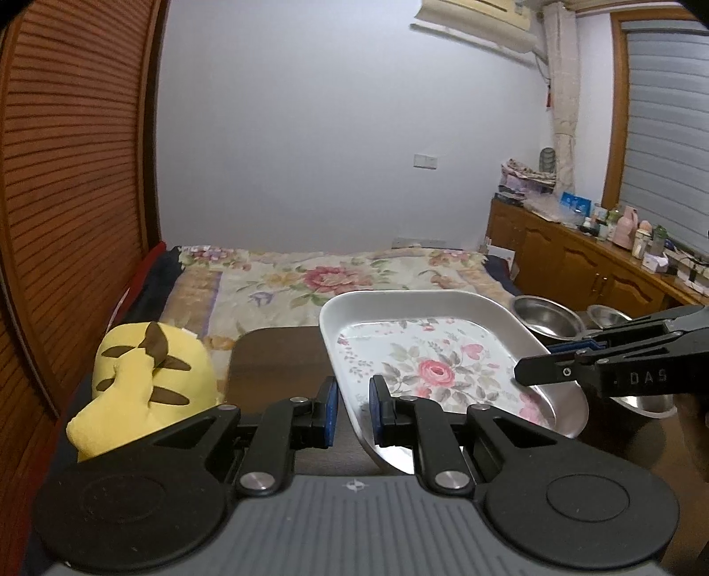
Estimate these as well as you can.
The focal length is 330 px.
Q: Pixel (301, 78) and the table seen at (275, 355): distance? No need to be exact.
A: Approximately 2.0 meters.
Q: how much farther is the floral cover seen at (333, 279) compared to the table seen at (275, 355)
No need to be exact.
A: Approximately 0.9 meters.
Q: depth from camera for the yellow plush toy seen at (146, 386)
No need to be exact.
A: Approximately 0.4 meters.
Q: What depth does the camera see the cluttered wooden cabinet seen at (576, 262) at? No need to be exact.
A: Approximately 1.5 meters.
